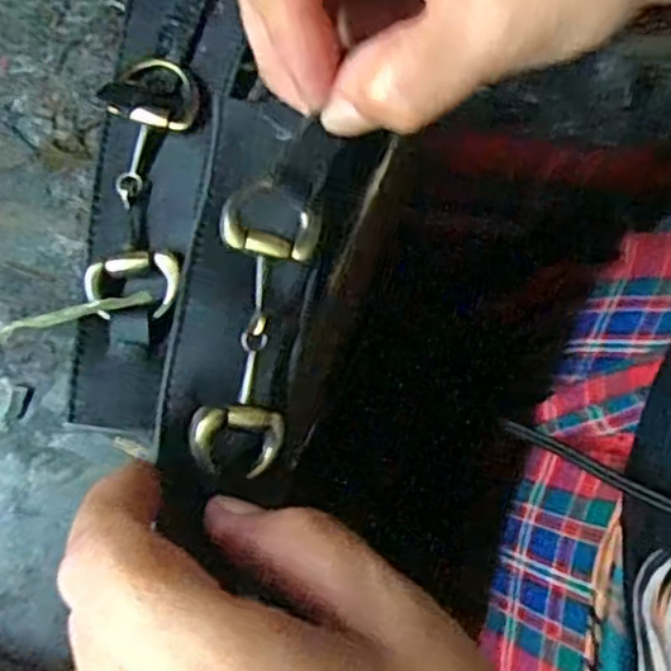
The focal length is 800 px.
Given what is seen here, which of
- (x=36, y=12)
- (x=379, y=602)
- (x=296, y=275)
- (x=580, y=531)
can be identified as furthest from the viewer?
(x=580, y=531)

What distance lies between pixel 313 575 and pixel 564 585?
154mm

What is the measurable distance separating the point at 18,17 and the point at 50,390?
0.11 metres

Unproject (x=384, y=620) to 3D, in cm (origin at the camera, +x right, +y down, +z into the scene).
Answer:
(1.0, 5.8, 16.2)

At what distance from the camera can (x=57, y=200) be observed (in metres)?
0.23

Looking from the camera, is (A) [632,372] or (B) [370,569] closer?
(B) [370,569]

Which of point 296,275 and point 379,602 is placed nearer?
point 379,602

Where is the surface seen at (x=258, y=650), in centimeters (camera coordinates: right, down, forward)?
(-1.3, 5.5, 13.9)

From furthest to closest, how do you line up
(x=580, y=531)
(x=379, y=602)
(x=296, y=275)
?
1. (x=580, y=531)
2. (x=296, y=275)
3. (x=379, y=602)

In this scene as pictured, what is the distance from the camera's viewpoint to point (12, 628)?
0.21m

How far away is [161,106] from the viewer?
22.6cm

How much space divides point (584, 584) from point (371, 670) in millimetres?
163

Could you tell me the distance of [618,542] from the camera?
0.867 feet

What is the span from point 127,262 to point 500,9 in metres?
0.11

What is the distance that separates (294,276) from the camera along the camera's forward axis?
22.0 centimetres

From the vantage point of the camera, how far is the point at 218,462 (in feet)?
0.66

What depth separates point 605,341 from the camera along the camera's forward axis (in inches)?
12.36

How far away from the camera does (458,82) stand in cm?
18.2

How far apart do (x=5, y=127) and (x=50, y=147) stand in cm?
1.5

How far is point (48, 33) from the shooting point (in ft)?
0.79

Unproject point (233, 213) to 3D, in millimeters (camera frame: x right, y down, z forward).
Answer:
(-26, -31, 204)

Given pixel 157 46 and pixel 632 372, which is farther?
pixel 632 372
